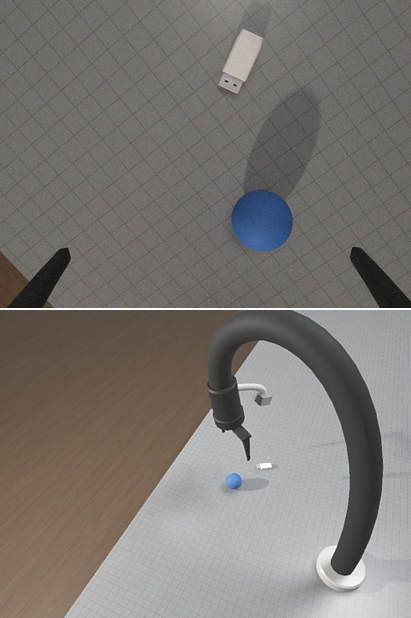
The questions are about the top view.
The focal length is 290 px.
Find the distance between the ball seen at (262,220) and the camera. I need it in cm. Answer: 17.5 centimeters
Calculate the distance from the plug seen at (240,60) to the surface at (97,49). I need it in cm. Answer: 9.7 centimeters
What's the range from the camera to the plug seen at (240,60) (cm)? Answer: 18.6 centimeters
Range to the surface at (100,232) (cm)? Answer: 22.1 centimeters
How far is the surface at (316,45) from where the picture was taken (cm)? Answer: 19.2 centimeters
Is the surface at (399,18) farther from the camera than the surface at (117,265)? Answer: no
